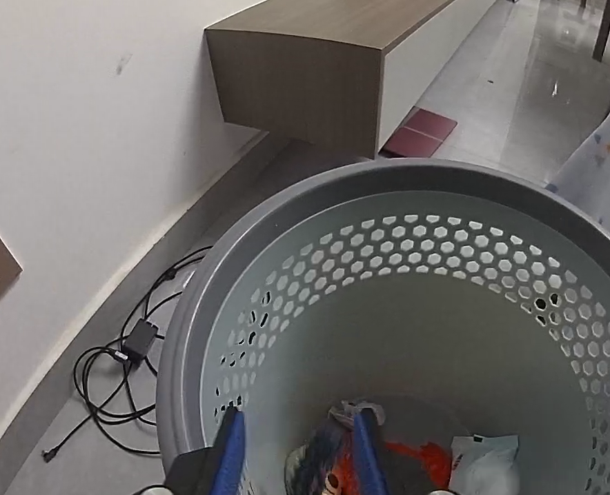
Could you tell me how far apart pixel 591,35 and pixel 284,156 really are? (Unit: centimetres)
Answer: Approx. 258.5 cm
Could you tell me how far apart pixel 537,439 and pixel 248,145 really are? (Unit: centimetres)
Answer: Approx. 79.6 cm
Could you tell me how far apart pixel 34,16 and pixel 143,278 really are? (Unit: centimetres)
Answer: Approx. 49.1 cm
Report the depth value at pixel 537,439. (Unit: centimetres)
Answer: Approx. 27.0 cm
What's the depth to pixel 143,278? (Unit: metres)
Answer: Approx. 0.726 m
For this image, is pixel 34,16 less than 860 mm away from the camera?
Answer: Yes
